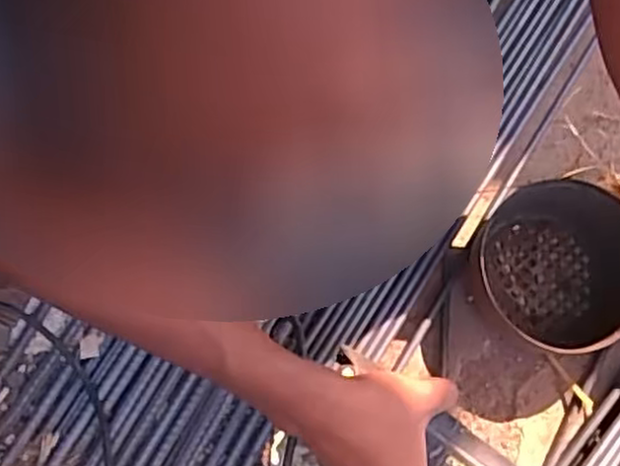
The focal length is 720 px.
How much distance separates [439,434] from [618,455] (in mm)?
158

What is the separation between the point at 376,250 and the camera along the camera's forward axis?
61.6 cm

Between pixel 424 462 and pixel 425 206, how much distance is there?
0.246m

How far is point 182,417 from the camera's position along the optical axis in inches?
23.14

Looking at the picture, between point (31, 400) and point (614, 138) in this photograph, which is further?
point (614, 138)

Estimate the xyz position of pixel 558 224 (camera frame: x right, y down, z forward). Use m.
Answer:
(0.222, -0.007, 0.640)

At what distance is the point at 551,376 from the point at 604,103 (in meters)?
0.269

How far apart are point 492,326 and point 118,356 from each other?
1.050ft

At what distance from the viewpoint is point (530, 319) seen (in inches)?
24.34

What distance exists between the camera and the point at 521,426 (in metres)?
0.596

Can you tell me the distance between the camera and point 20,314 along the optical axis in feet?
1.994

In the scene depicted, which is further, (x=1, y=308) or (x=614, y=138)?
(x=614, y=138)

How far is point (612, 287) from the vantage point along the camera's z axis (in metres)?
0.623

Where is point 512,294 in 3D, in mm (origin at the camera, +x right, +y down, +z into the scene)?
(176, 54, 622)

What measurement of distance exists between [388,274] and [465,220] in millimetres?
88

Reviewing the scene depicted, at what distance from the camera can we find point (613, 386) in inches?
23.25

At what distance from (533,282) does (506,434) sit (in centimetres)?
13.4

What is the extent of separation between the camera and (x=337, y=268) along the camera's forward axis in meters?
0.598

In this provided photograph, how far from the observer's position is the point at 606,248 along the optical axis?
0.632 metres

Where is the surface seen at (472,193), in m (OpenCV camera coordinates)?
(0.145, -0.035, 0.645)
